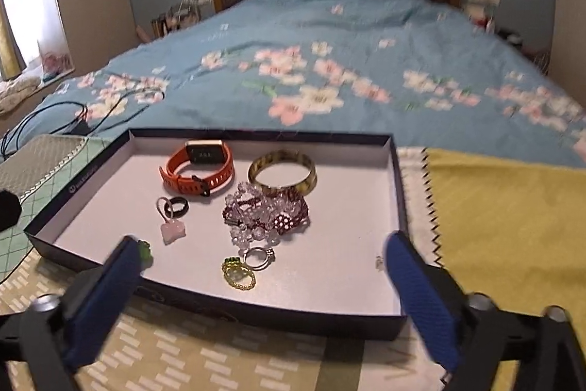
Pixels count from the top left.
Q1. Pushed sideways the short way to the frame's border, which border does the orange watch hit, right or left?
A) right B) left
A1. B)

Q2. Which image half, left or right, should the arm drop a lid in so it shares a side with the orange watch?
A) left B) right
A2. A)

